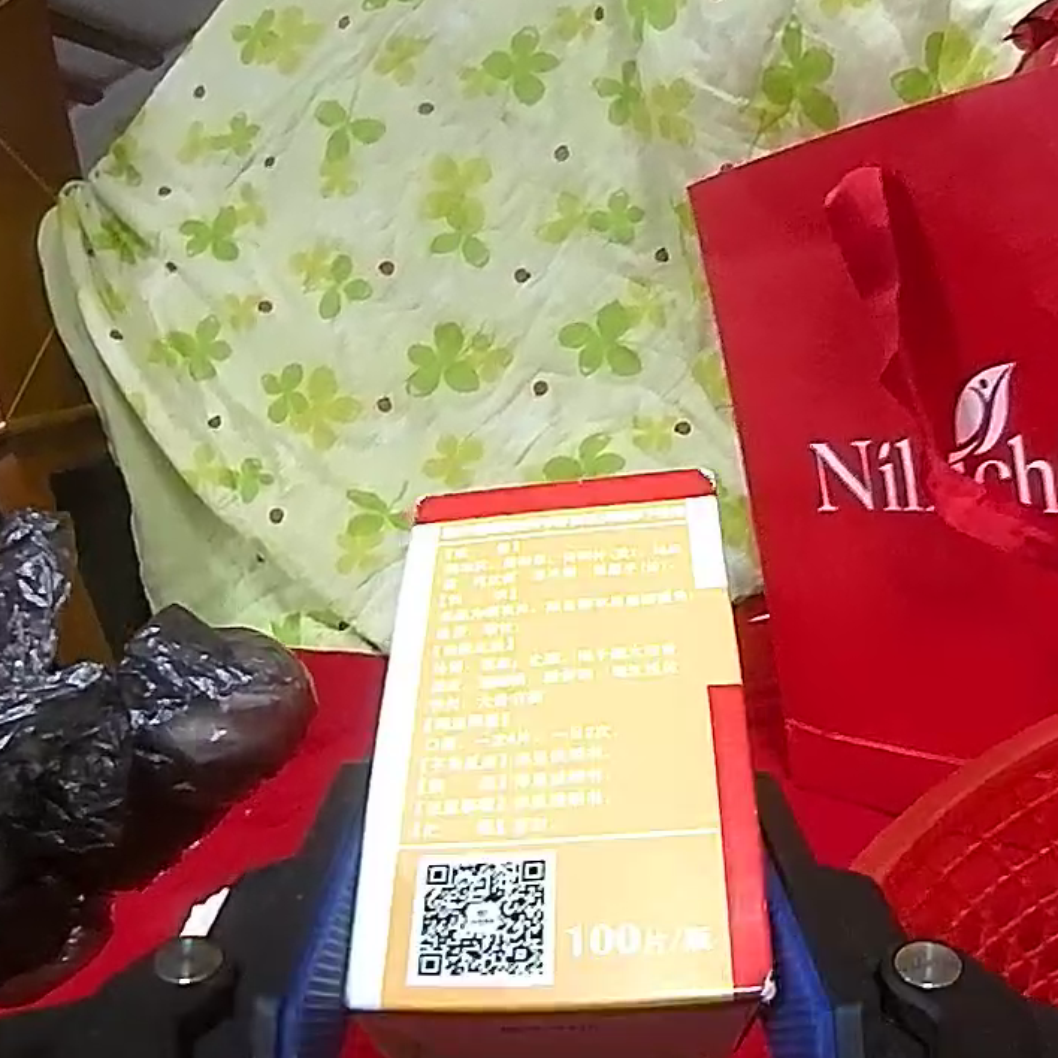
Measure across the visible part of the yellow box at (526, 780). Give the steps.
Real size ≈ 4.4 cm
Endpoints: (369, 790), (751, 768)
Size in pixels = √((751 - 369)² + (790 - 768)²) = 383 px
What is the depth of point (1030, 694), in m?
0.353
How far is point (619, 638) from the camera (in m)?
0.114
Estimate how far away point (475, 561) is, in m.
0.125
